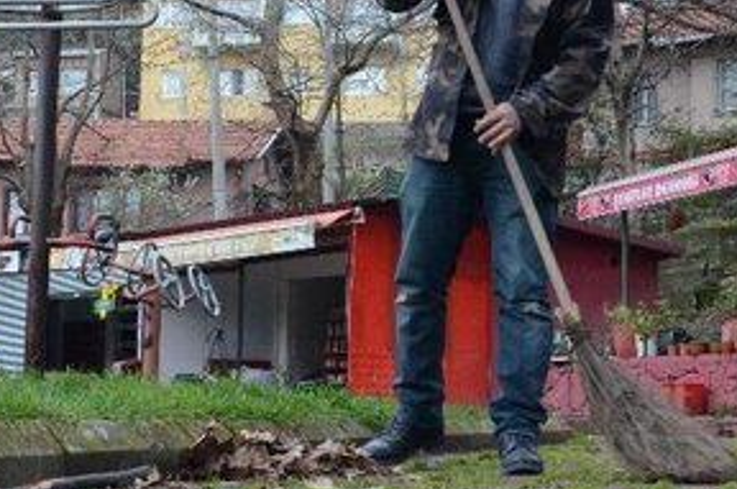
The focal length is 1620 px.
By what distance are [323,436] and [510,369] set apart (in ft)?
5.38

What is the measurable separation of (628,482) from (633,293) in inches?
768

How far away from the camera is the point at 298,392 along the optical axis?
313 inches

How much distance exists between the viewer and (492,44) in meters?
5.49

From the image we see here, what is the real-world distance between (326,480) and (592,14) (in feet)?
5.89

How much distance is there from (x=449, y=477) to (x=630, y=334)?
1394 centimetres

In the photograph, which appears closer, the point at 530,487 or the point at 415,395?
the point at 530,487

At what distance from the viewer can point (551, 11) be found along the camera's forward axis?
547 cm

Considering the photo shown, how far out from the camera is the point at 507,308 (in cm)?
543

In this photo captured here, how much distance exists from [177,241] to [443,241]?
18.2m

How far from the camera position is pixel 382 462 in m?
5.81

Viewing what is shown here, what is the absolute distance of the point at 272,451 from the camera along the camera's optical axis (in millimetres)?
5813

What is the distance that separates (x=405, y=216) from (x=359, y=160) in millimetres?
44876

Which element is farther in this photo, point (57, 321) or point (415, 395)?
point (57, 321)

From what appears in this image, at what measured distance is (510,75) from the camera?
546 cm

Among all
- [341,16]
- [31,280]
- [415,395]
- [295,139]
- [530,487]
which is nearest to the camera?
[530,487]

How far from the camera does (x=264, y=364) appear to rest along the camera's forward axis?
82.7ft

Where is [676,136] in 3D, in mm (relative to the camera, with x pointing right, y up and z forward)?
(6611, 2306, 34517)

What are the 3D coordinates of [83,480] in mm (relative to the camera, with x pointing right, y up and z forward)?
(-840, -695, 4838)

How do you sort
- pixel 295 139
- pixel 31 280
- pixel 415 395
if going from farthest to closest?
pixel 295 139
pixel 31 280
pixel 415 395

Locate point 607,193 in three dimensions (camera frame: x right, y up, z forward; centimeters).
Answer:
(258, 55, 1739)

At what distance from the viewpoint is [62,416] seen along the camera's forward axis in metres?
5.24

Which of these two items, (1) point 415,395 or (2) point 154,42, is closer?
(1) point 415,395
